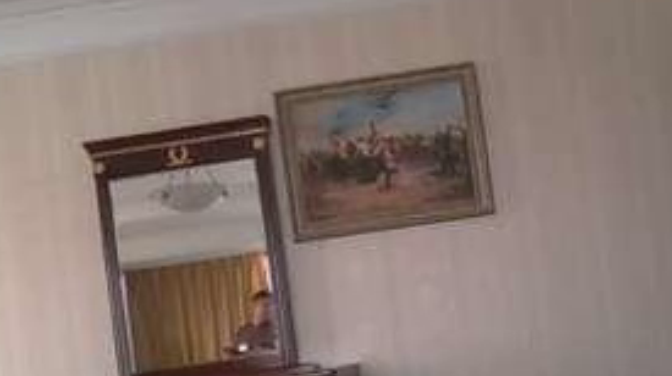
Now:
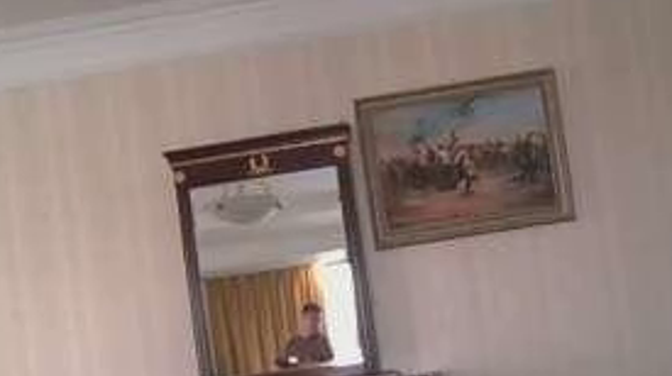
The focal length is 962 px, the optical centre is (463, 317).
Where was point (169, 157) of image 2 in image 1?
[89, 148]
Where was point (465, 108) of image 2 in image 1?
[385, 101]
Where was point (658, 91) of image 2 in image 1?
[579, 86]
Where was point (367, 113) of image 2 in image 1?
[287, 105]
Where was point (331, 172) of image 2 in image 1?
[250, 164]
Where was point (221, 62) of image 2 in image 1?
[142, 53]
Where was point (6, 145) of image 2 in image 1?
out of view
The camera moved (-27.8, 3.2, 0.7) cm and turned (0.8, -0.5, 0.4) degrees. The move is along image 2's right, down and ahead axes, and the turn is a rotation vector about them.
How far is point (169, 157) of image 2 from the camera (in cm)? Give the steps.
Match in image 1: (89, 148)
Lens distortion: small
With the camera's turn undone = (89, 148) rotated by (-0.8, 0.5, -0.4) degrees = (98, 165)
Disparity in x = 98 - 169 = -71 px
Pixels from centre = 98 - 463 = -365 px
Depth = (focal length × move right - pixels from centre × move ahead) / disparity = (962 × (-27.8) - (-365) × 0.7) / (-71) = (-26743.6 - (-255.5)) / (-71) = -26488.1 / (-71) = 373.1 cm
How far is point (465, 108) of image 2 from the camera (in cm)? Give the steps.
Match in image 1: (385, 101)
Lens distortion: small
With the camera's turn undone = (385, 101) rotated by (-0.8, 0.5, -0.4) degrees = (392, 116)
Disparity in x = 392 - 465 = -73 px
Pixels from centre = 392 - 463 = -71 px
Depth = (focal length × move right - pixels from centre × move ahead) / disparity = (962 × (-27.8) - (-71) × 0.7) / (-73) = (-26743.6 - (-49.7)) / (-73) = -26693.9 / (-73) = 365.7 cm
